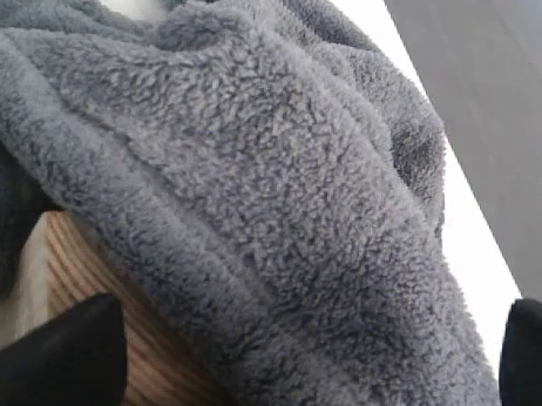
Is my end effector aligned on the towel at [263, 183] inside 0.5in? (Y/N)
N
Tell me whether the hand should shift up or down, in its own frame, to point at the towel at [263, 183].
up
